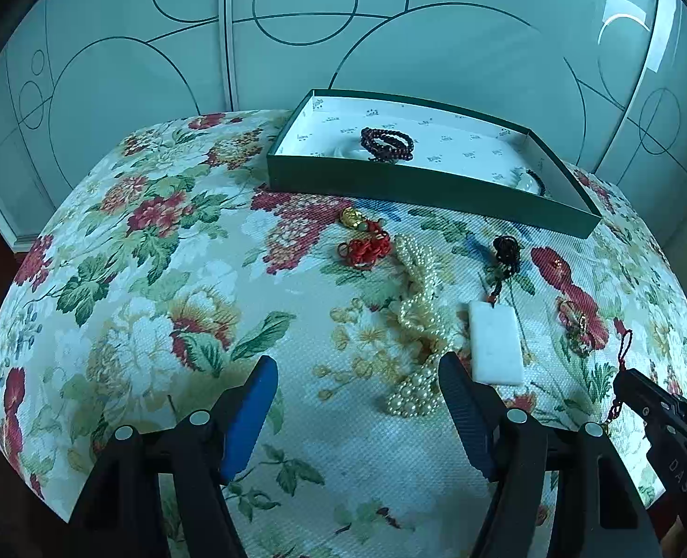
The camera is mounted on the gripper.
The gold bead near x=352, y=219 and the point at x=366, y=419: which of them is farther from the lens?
The gold bead near x=352, y=219

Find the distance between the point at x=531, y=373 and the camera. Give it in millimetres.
143 mm

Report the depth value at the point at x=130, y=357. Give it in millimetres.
137 mm

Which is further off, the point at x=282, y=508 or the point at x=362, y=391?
The point at x=362, y=391

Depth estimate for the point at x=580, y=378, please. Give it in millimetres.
138 mm

